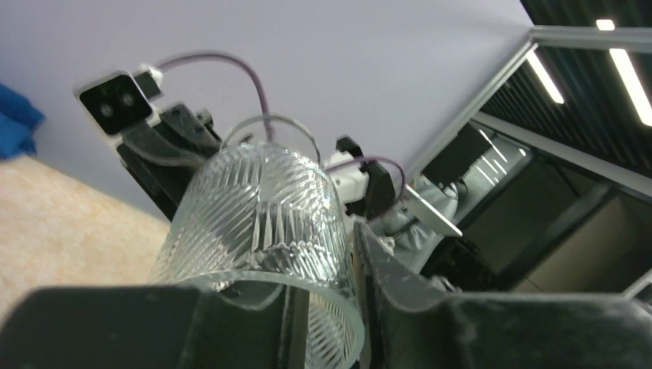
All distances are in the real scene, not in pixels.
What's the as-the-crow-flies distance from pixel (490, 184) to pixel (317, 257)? That's roughly 4936 mm.
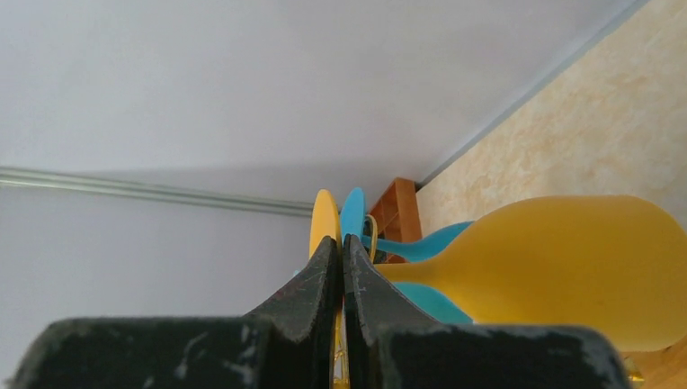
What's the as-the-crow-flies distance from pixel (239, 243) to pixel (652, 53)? That's roughly 894 mm.
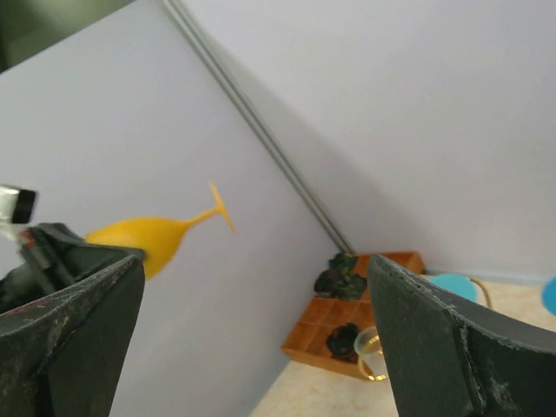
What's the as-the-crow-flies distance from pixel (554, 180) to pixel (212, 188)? That's roughly 693 mm.
